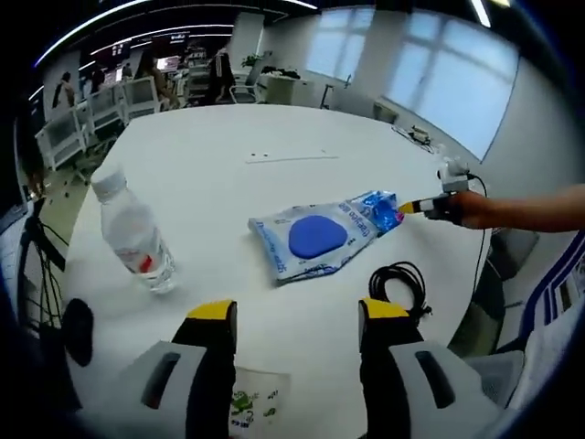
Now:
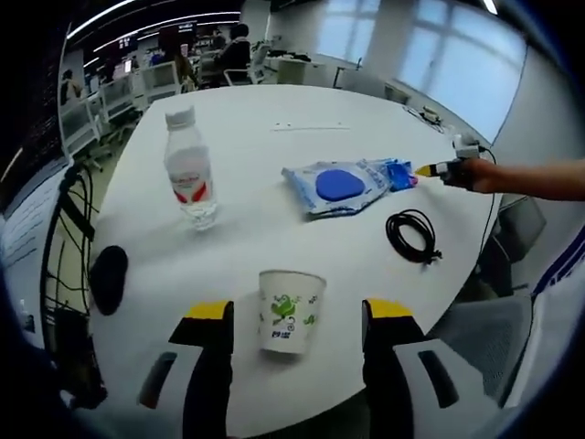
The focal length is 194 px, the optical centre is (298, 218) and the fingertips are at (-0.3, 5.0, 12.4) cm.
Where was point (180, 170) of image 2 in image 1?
[118, 245]
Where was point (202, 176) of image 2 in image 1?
[143, 250]
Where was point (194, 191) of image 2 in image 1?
[139, 264]
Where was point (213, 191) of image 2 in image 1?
[163, 259]
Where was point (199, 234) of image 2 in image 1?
[159, 297]
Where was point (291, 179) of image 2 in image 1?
[258, 234]
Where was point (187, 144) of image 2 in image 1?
[124, 210]
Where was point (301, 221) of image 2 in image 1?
[269, 286]
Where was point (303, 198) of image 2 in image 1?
[271, 257]
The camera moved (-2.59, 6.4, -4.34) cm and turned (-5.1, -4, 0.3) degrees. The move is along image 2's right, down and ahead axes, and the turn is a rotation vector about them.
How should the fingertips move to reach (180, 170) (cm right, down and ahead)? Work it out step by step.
Same point in image 1: (118, 245)
Lens distortion: too large to triangulate
Estimated depth ~ 17.2 cm
Right of the camera ~ -12.4 cm
Down from the camera ~ -5.0 cm
From the fingertips = (right, down, depth) - fingertips = (-12.4, -5.0, 17.2) - (-0.3, 5.0, 12.4) = (-12.1, -10.0, 4.8) cm
Is that point where the fingertips would close? no
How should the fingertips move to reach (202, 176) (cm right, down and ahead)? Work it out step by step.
Same point in image 1: (143, 250)
Lens distortion: too large to triangulate
Estimated depth ~ 19.3 cm
Right of the camera ~ -10.7 cm
Down from the camera ~ -4.6 cm
From the fingertips = (right, down, depth) - fingertips = (-10.7, -4.6, 19.3) - (-0.3, 5.0, 12.4) = (-10.4, -9.6, 6.9) cm
Is that point where the fingertips would close? no
